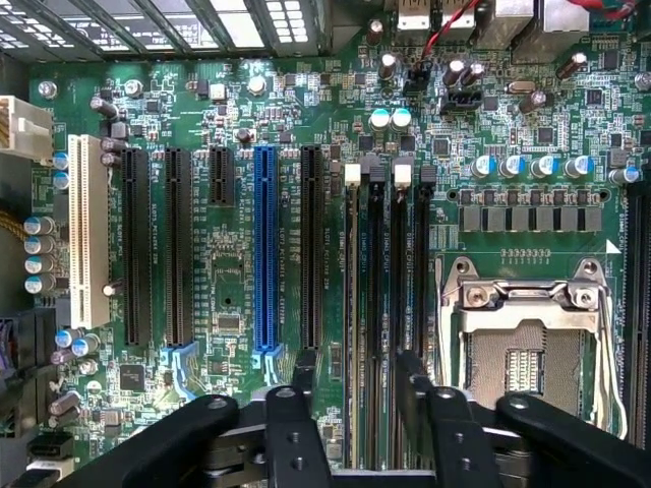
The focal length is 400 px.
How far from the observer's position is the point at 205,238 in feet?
0.611

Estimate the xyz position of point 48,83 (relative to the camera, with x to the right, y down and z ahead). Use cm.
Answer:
(-12.9, -7.7, 18.5)

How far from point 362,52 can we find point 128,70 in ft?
0.357

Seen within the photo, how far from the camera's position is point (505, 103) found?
17.7cm

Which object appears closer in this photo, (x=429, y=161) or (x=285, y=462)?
(x=285, y=462)

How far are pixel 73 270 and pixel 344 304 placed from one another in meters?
0.120

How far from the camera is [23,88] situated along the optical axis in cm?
18.7

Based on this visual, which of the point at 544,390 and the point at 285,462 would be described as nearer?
the point at 285,462

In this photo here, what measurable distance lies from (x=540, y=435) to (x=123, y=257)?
17.0cm

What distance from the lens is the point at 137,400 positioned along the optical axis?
7.48 inches

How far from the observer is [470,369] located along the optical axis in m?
0.178

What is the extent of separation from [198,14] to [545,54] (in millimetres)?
142

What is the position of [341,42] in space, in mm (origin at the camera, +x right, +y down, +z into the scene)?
(8, -94, 180)

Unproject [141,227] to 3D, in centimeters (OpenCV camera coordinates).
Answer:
(-8.4, -1.0, 18.3)

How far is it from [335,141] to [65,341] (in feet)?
0.506

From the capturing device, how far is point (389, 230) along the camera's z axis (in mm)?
179

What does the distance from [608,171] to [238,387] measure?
0.194 meters

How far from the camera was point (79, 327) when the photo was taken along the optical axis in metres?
0.188

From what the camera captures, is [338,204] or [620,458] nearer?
[620,458]

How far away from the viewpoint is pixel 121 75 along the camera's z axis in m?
0.185

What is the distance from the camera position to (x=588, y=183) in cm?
17.5
